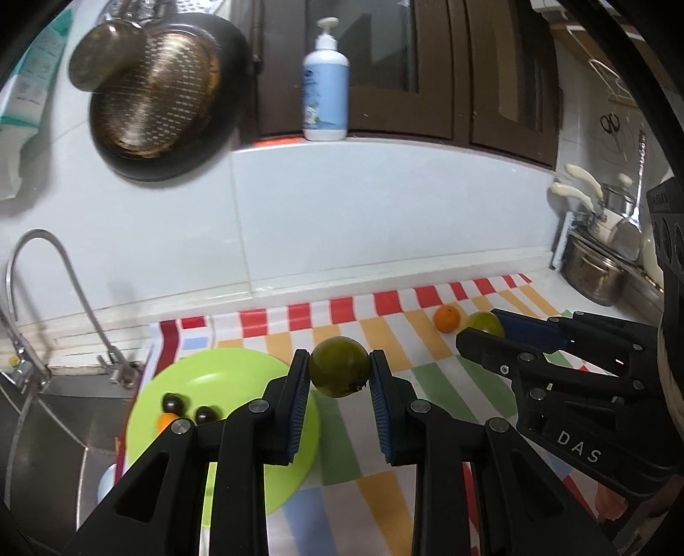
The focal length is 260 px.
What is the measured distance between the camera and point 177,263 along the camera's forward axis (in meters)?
0.32

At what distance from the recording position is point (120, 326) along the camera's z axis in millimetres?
327

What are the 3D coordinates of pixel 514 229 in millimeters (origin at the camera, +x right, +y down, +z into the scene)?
(376, -131, 460)

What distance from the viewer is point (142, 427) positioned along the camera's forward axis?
20.1cm

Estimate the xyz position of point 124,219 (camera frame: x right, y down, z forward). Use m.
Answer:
(-0.297, -0.099, 0.264)

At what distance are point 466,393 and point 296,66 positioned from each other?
49.8 centimetres

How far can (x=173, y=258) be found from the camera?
12.55 inches

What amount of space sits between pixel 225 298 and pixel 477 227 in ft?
1.47

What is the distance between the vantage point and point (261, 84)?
0.922ft

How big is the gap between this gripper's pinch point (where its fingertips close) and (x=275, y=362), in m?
0.19

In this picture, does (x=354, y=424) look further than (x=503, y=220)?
No

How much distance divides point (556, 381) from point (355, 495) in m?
0.19

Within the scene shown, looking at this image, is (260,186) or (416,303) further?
(416,303)

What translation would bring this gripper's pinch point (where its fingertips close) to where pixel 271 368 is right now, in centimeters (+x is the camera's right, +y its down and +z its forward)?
(-7.9, 5.6, 15.9)

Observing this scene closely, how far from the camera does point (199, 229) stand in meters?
0.31

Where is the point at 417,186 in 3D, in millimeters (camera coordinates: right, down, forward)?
(117, -156, 359)

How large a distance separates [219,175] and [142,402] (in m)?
0.29

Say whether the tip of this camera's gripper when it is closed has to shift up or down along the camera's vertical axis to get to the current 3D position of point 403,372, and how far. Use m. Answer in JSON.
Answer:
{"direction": "down", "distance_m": 0.066}

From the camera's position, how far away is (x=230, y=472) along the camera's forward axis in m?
0.05

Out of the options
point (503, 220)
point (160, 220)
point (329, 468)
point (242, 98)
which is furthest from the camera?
point (503, 220)

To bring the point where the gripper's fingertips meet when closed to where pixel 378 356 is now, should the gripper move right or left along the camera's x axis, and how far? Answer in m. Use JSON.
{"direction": "right", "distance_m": 0.018}

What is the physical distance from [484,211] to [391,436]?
0.47 meters

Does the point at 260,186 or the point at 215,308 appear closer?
the point at 260,186

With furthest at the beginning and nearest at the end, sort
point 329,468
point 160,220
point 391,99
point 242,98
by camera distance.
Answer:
point 391,99 > point 160,220 > point 242,98 > point 329,468

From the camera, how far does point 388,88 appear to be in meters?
0.33

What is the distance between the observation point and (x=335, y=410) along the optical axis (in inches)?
10.35

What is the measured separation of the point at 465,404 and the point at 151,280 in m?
0.46
